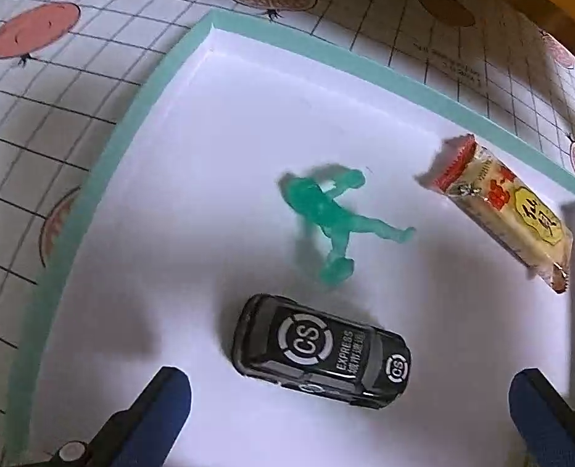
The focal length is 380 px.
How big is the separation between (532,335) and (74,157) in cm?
26.2

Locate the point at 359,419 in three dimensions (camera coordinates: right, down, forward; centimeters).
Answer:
(2.8, 7.8, 14.3)

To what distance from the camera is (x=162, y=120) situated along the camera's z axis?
0.575 ft

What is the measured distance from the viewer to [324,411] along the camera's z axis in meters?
0.142

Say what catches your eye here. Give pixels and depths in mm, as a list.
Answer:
- tray (66, 234): 139 mm
- black toy car (322, 351): 133 mm

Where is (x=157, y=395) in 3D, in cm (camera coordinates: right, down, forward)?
(-3.5, 4.0, 8.7)

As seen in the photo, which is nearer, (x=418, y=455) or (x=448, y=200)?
(x=418, y=455)

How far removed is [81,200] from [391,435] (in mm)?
166

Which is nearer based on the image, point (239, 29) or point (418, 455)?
point (418, 455)

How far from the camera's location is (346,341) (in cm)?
13.6

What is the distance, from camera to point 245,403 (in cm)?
13.7

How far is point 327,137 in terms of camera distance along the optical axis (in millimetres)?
192

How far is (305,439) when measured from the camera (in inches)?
5.35

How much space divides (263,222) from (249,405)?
7.8 centimetres

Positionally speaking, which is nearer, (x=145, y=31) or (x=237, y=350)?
(x=237, y=350)

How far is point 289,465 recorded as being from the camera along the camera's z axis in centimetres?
13.1

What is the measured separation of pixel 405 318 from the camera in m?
0.165

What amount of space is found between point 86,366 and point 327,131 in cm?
15.9
